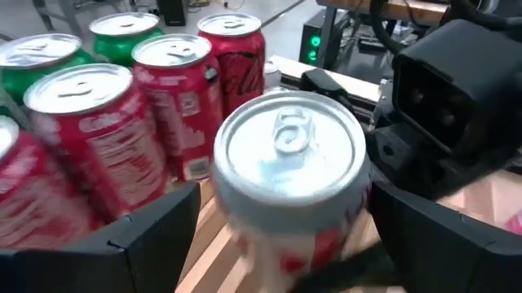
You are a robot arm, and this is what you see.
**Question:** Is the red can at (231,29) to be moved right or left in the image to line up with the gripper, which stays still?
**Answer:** right

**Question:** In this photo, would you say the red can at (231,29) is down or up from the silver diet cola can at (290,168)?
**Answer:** up

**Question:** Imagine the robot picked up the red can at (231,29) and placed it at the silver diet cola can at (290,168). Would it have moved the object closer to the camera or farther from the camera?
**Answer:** closer

